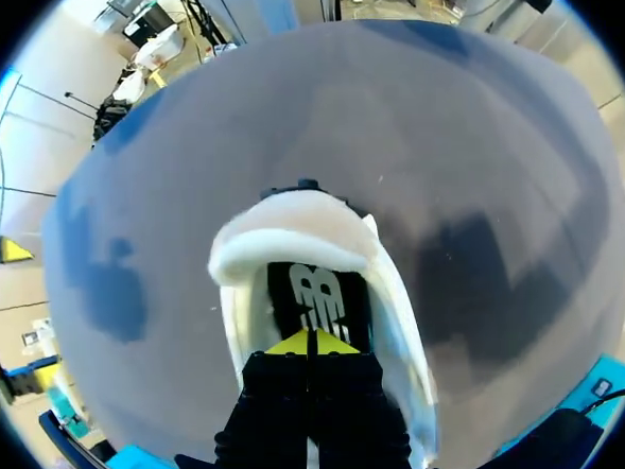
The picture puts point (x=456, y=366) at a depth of 15.0cm.
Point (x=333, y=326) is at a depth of 11.6cm.
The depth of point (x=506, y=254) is 14.9cm.
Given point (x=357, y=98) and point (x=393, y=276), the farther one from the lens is point (x=357, y=98).
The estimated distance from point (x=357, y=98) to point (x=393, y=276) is 17.2cm.
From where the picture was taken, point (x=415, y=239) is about 16.4cm away.
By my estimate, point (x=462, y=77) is 16.2cm from the camera.
